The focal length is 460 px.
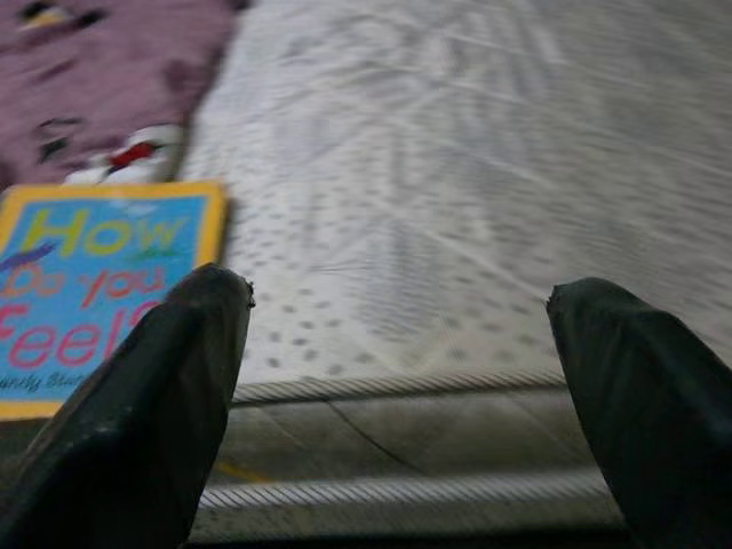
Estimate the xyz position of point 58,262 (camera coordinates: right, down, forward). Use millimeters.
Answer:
(-202, -6, 306)

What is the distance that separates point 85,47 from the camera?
51.0 cm

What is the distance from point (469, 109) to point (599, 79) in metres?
0.143

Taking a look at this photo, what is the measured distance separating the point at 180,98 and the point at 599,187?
37.4cm

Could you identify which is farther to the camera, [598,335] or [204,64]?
[204,64]

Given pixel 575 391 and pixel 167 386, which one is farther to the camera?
pixel 575 391

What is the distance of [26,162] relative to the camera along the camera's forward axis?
0.372 m

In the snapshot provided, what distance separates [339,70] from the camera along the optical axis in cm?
50.6

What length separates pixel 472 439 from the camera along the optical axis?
25.1cm

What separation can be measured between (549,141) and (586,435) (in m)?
0.355

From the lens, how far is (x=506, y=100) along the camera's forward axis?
1.453ft

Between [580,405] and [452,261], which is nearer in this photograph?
[580,405]

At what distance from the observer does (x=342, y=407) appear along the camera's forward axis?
9.88 inches

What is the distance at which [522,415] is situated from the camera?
0.247m

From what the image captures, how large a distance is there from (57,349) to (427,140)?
0.311 metres

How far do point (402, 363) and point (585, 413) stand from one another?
0.175 metres

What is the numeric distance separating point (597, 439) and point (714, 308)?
0.250 metres

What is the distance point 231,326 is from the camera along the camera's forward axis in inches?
3.45

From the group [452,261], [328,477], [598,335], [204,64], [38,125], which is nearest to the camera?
[598,335]

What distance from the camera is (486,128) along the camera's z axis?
16.20 inches

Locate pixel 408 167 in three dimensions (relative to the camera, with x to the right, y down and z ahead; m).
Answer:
(0.035, -0.085, 0.379)

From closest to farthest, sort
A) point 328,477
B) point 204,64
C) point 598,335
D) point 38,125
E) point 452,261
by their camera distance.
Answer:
point 598,335, point 328,477, point 452,261, point 38,125, point 204,64

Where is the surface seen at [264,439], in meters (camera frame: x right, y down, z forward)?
(-0.055, 0.092, 0.255)
